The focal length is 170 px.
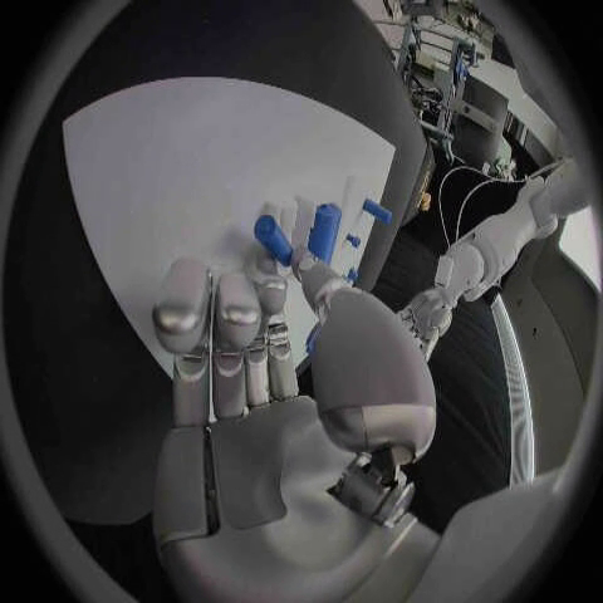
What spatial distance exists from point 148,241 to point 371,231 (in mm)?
378

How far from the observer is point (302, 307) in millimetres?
247

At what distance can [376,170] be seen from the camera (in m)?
0.211

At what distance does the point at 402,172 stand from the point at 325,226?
36.6cm

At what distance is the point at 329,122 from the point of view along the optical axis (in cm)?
11.3

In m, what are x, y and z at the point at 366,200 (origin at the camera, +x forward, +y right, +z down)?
(0.218, 0.100, -0.117)

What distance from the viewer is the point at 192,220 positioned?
8.3 centimetres

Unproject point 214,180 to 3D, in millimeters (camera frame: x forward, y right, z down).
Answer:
(80, -47, -55)

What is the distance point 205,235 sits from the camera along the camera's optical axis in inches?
3.68

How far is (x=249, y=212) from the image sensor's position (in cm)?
10.9

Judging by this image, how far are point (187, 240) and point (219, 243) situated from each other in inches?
0.87

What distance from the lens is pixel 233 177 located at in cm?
8.8

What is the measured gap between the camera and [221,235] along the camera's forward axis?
0.335 feet

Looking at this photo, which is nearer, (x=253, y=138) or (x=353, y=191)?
(x=253, y=138)

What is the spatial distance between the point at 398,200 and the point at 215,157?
515mm

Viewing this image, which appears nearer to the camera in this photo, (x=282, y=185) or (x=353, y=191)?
(x=282, y=185)

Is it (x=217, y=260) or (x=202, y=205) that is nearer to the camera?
(x=202, y=205)

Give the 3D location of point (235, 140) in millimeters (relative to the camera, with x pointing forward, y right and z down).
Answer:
(76, -35, -73)

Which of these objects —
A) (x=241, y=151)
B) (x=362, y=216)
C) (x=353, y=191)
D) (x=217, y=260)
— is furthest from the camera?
(x=362, y=216)

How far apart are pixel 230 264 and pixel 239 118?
79mm

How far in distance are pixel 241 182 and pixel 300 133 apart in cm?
5.5

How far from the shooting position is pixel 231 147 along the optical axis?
0.077 meters

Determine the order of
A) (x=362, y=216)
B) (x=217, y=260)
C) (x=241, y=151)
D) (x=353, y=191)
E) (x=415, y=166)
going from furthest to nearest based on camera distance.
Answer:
1. (x=415, y=166)
2. (x=362, y=216)
3. (x=353, y=191)
4. (x=217, y=260)
5. (x=241, y=151)
